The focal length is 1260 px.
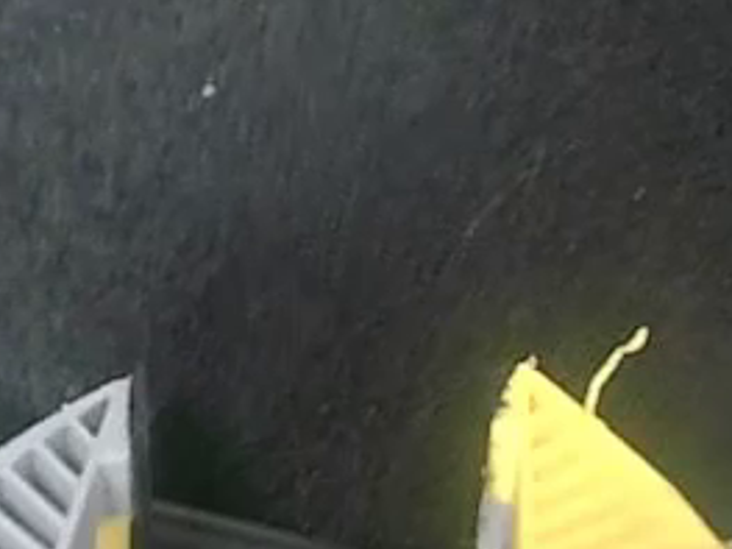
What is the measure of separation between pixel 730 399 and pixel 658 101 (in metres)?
0.034

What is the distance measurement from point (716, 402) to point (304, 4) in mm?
62

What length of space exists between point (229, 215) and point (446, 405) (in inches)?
1.21

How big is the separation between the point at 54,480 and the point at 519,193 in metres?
0.056

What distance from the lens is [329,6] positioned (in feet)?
0.418

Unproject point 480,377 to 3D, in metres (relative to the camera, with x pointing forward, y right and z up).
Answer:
(0.136, 0.012, -0.011)

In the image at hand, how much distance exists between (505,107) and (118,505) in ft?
0.185

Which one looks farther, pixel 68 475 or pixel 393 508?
pixel 393 508

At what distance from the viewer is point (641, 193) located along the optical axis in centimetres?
13.6

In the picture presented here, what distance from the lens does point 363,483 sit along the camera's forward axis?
0.444 ft

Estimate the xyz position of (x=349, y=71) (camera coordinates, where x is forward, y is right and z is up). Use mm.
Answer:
(129, -2, 21)

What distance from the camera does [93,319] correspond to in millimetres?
128

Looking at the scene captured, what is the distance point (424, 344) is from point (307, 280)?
0.014 meters

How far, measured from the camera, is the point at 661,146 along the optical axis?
13.6 centimetres

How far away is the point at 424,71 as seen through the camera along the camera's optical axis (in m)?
0.130

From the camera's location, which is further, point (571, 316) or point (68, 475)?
point (571, 316)

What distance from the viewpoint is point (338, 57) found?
0.421ft

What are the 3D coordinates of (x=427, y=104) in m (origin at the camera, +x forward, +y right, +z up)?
(0.131, 0.006, 0.018)

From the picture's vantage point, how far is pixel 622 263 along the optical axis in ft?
0.449

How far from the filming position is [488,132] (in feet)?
0.434
